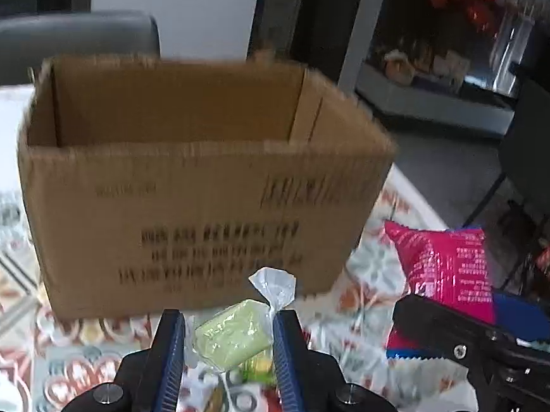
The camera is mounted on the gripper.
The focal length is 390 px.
From the camera's viewpoint, the closer of the cardboard box at (168, 180) and the pale green candy at (231, 337) is the pale green candy.
The span of the pale green candy at (231, 337) from edge to edge is 2.6 centimeters.
